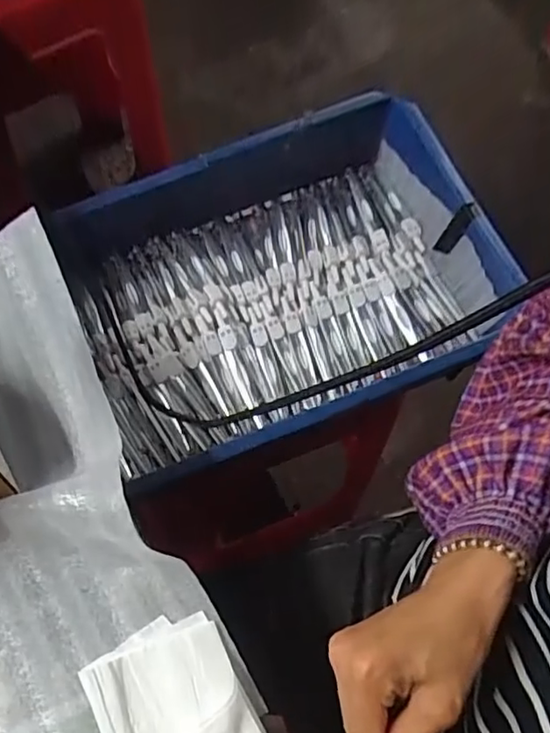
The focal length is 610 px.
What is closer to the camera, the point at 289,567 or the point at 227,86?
the point at 289,567

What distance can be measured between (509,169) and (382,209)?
1.098m

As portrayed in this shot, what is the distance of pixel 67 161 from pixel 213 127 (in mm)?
438

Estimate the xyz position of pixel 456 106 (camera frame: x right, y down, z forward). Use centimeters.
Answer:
(36.4, -50.5, 160.3)

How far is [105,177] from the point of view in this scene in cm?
129.5

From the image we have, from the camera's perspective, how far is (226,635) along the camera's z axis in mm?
363

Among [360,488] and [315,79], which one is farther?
[315,79]

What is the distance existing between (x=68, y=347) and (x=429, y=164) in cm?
44.6

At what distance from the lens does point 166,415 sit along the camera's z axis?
578 millimetres

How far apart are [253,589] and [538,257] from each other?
4.743ft

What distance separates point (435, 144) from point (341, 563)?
0.425 m

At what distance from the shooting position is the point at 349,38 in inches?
55.02

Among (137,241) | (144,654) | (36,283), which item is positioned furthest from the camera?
(137,241)

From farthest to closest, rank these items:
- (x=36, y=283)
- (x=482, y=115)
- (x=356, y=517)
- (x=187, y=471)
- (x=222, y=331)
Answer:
(x=482, y=115)
(x=356, y=517)
(x=222, y=331)
(x=187, y=471)
(x=36, y=283)

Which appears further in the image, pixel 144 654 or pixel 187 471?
pixel 187 471

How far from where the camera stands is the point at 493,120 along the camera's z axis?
1.655 metres

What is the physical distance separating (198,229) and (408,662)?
51.6 centimetres

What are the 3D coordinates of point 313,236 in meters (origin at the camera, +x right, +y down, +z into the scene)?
(0.031, -0.117, 0.698)

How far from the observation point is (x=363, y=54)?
4.717 feet

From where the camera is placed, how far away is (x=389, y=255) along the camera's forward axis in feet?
2.274

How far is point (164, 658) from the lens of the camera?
344mm

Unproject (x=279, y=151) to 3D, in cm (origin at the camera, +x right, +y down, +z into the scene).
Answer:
(-0.4, -19.3, 69.2)

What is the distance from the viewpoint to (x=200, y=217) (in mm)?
698
